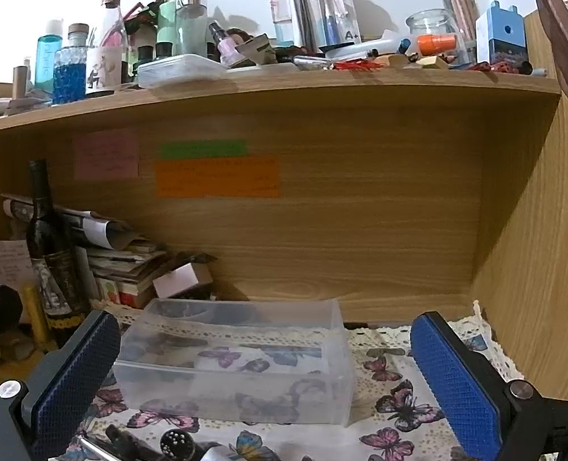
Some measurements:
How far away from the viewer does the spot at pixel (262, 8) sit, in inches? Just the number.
18.2
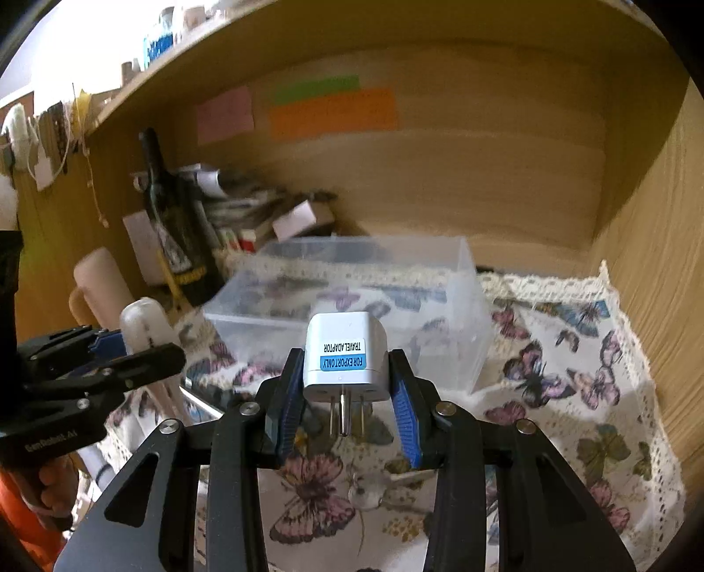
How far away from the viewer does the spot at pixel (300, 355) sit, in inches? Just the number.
4.1
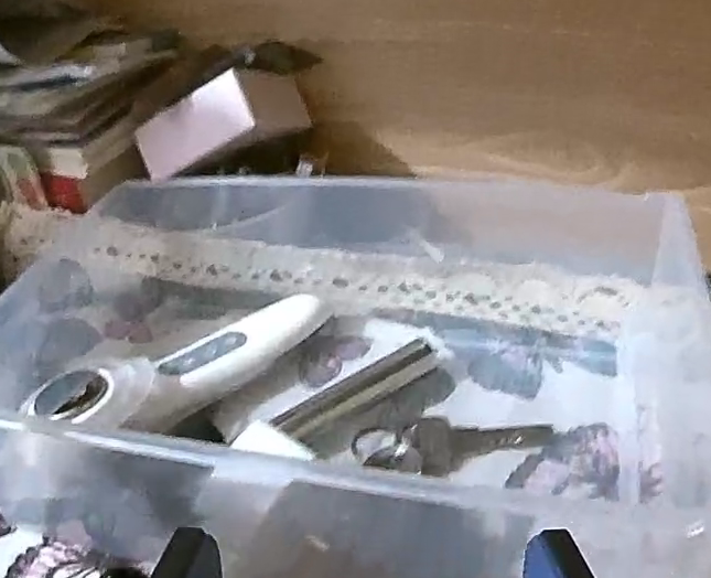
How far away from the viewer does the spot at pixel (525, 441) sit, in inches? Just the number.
9.8
